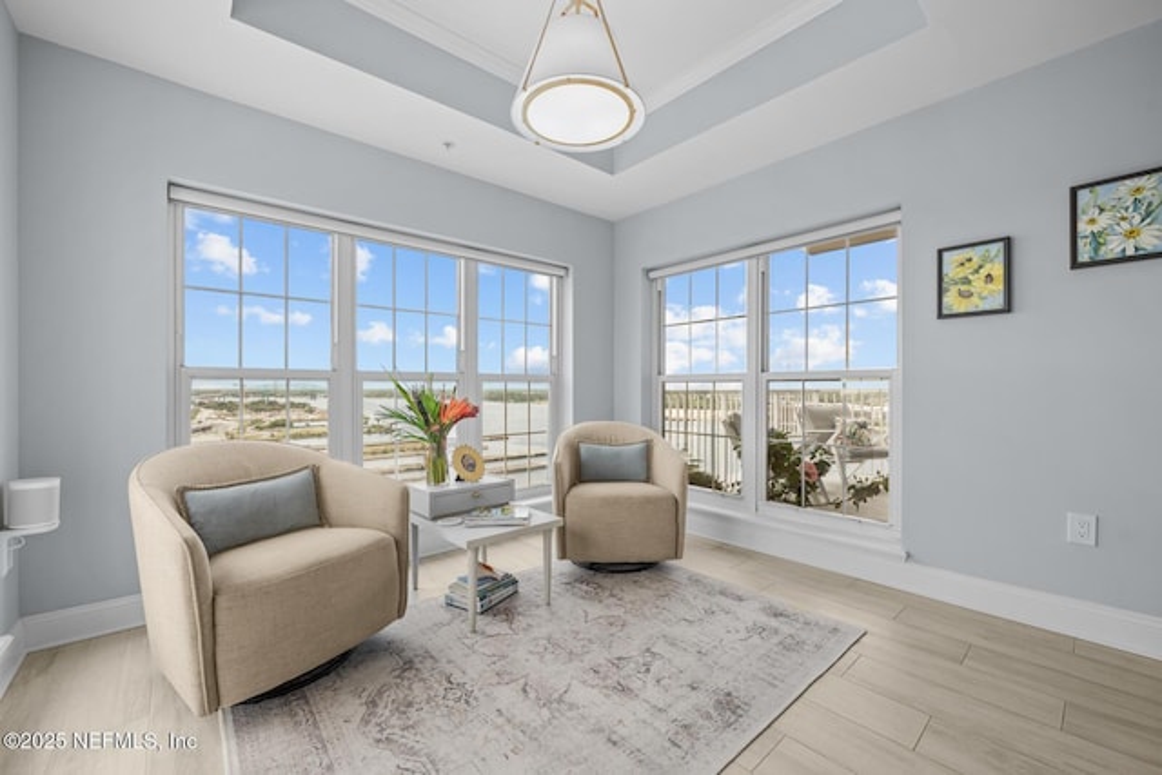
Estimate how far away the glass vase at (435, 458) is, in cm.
265.6
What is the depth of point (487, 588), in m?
2.521
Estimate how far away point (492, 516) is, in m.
2.494
